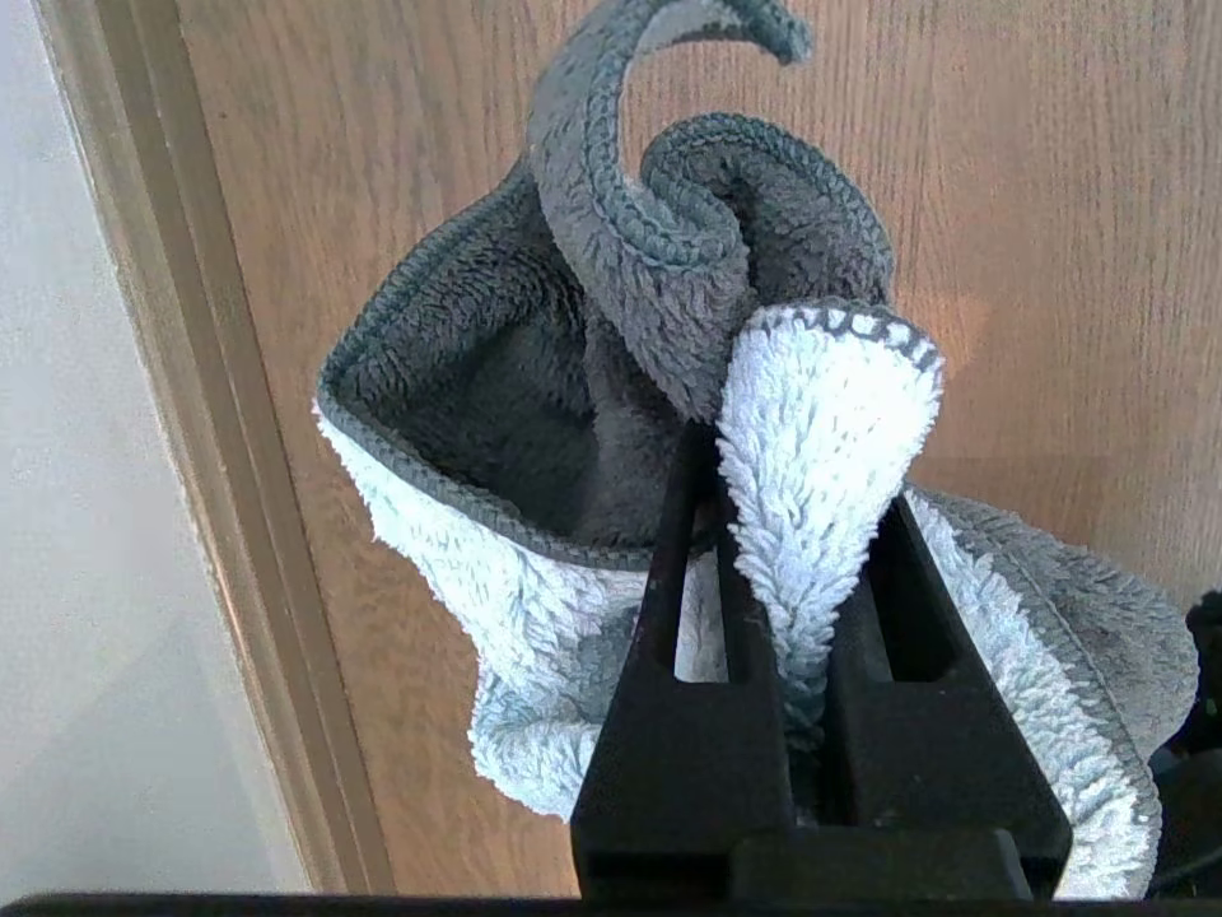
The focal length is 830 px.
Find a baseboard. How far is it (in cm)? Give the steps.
Position in the image: (195, 419)
Endpoints: (174, 455), (279, 426)
Apparent size = √((279 − 174)² + (455 − 426)²) = 109 px
Actual size ≈ 6.5 cm
Distance = focal length × actual size / apparent size = 830 × 6.5 / 109 = 49.5 cm
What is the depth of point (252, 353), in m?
0.502
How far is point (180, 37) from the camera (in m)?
0.422
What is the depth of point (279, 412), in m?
0.518
